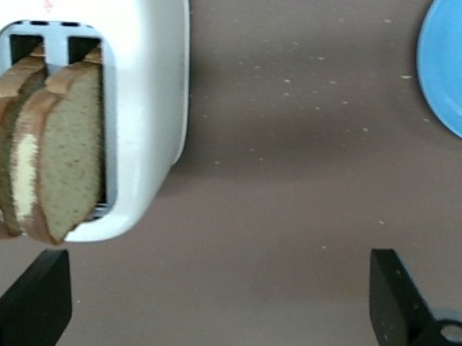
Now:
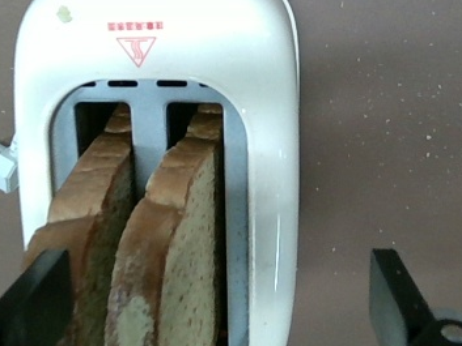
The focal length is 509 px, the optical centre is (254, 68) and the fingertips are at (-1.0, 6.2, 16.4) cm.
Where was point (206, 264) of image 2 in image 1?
[89, 138]
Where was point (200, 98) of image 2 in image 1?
[88, 34]
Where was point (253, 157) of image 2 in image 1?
[119, 73]
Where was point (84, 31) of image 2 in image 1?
out of view
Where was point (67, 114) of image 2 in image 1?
[4, 41]
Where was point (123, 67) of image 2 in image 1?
[39, 12]
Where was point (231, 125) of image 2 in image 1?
[106, 53]
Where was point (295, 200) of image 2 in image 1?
[151, 103]
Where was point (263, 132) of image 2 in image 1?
[126, 57]
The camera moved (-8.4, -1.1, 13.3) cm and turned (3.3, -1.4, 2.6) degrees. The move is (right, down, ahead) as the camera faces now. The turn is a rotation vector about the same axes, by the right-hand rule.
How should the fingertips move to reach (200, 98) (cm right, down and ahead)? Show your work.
Same point in image 1: (88, 34)
Lens distortion: small
Without the rotation = (88, 34) rotated by (-3.3, 1.4, -2.6) degrees = (101, 71)
Shift in x = 101 - 200 = -99 px
Pixels from centre = 101 - 254 = -153 px
Depth = (focal length * move right - pixels from centre * move ahead) / shift = (509 * (-8.4) - (-153) * 13.3) / (-99) = (-4275.6 - (-2034.9)) / (-99) = -2240.7 / (-99) = 22.6 cm
Right of the camera = (x - centre x) * depth / focal length = (200 - 254) * 22.6 / 509 = -2.4 cm
Down from the camera = (y - centre y) * depth / focal length = (98 - 68) * 22.6 / 509 = 1.3 cm
Offset = (right, down, depth) - fingertips = (-2.4, 1.3, 22.6) - (-1.0, 6.2, 16.4) = (-1.4, -4.9, 6.2) cm
Between the fingers? no
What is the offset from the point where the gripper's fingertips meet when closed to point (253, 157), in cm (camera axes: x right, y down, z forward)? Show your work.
Same point in image 1: (119, 73)
Lens distortion: small
Without the rotation = (119, 73) rotated by (-3.3, 1.4, -2.6) degrees = (133, 108)
Shift in x = 133 - 253 = -120 px
Pixels from centre = 133 - 254 = -121 px
Depth = (focal length * move right - pixels from centre * move ahead) / shift = (509 * (-8.4) - (-121) * 13.3) / (-120) = (-4275.6 - (-1609.3)) / (-120) = -2666.3 / (-120) = 22.2 cm
Right of the camera = (x - centre x) * depth / focal length = (253 - 254) * 22.2 / 509 = 0.0 cm
Down from the camera = (y - centre y) * depth / focal length = (157 - 68) * 22.2 / 509 = 3.9 cm
Offset = (right, down, depth) - fingertips = (0.0, 3.9, 22.2) - (-1.0, 6.2, 16.4) = (1.0, -2.3, 5.8) cm
Between the fingers? no
